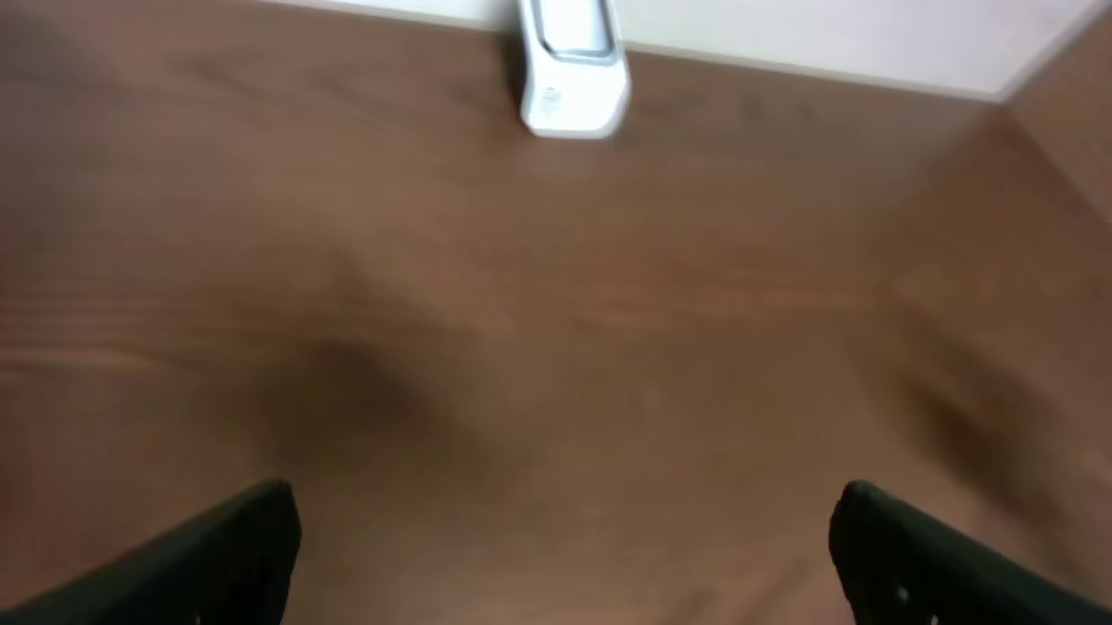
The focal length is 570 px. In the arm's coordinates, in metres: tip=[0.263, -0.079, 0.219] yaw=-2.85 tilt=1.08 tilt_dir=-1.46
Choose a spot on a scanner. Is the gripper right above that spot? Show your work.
Scanner: pixel (570, 78)
Spot straight below the gripper: below the picture
Gap right in the picture ≈ 0.064 m
Gap up in the picture ≈ 0.388 m
Picture right, in the arm's axes = (cos(yaw), sin(yaw)) = (cos(-2.85), sin(-2.85)) = (-0.958, -0.287)
Picture up, in the arm's axes = (-sin(yaw), cos(yaw)) = (0.287, -0.958)
Move = gap right · picture right + gap up · picture up = 0.064 · (-0.958, -0.287) + 0.388 · (0.287, -0.958) = (0.050, -0.390) m
Goal = tip + move = (0.263, -0.079) + (0.050, -0.390) = (0.313, -0.469) m
Distance to move = √(0.050² + (-0.390)²) = 0.393 m
Lined up (within 0.02 m)? 0.393 ≥ 0.02, so no
